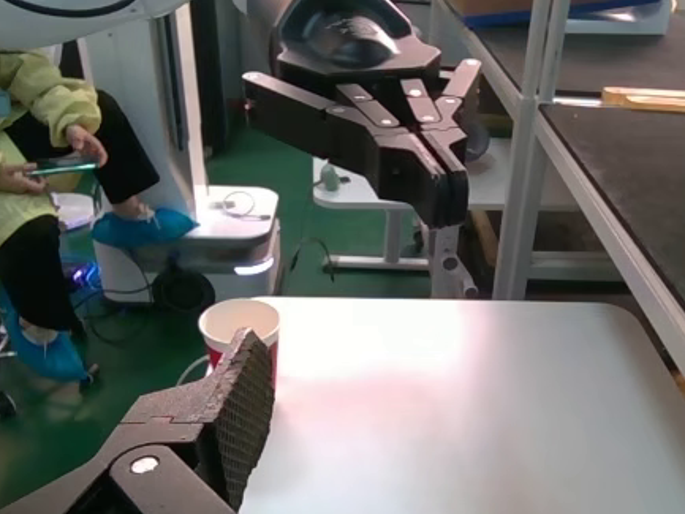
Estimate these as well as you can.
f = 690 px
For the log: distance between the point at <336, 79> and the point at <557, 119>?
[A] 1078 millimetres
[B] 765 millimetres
B
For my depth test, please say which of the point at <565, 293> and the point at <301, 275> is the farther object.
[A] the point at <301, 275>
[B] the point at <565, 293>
A
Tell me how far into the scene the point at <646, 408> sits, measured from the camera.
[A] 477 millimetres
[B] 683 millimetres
B
